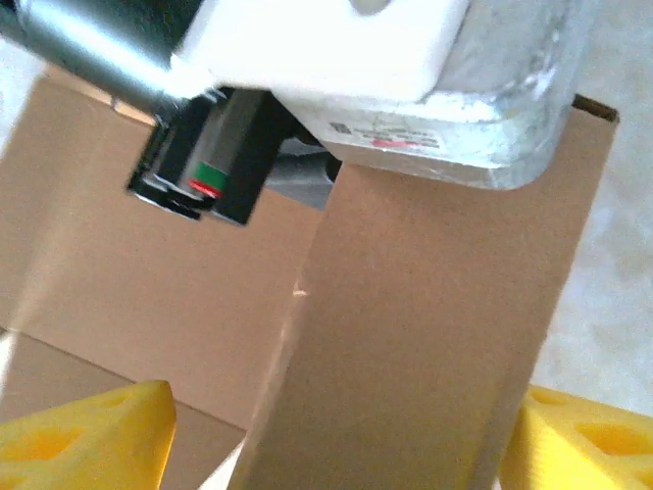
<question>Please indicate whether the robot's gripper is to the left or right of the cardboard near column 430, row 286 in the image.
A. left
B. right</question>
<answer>A. left</answer>
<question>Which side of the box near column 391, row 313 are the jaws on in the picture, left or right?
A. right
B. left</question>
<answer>B. left</answer>
